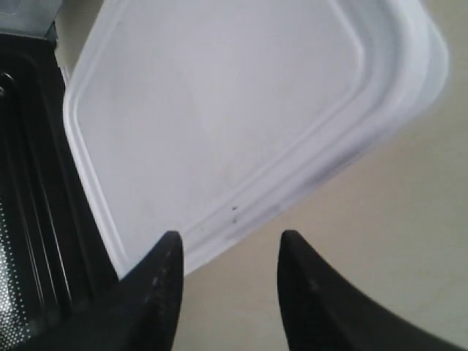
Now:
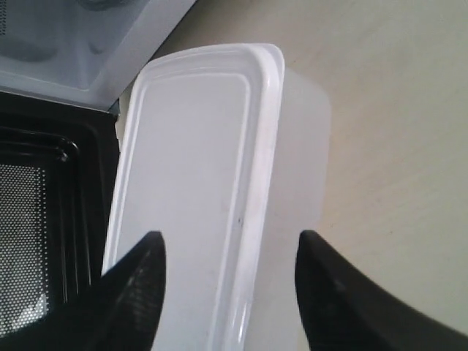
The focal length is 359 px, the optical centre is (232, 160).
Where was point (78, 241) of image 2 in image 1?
[32, 180]
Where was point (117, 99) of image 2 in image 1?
[52, 21]
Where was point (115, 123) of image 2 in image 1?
[55, 51]
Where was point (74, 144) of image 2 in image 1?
[8, 75]
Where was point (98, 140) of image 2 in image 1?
[38, 70]
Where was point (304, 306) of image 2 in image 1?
on the gripper
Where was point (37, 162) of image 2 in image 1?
out of view
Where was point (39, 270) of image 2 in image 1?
out of view
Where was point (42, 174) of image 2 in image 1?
out of view
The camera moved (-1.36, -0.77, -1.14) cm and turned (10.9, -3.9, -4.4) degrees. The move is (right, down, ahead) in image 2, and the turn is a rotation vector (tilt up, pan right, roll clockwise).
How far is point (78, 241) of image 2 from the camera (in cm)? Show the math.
Match in image 1: (32, 180)
Lens distortion: small
Without the rotation = (32, 180) rotated by (-10.9, 3.9, 4.4) degrees = (55, 234)
Parallax in x = 55 − 78 = -23 px
Pixels from centre = 55 − 232 = -177 px
Depth = (focal length × move right − pixels from centre × move ahead) / parallax = (359 × (-1.36) − (-177) × (-1.14)) / (-23) = (-488.24 − 201.78) / (-23) = -690.02 / (-23) = 30.0 cm
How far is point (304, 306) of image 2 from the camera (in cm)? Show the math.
Match in image 1: it moves with the camera, so can't triangulate
Estimated depth ≈ 10.9 cm
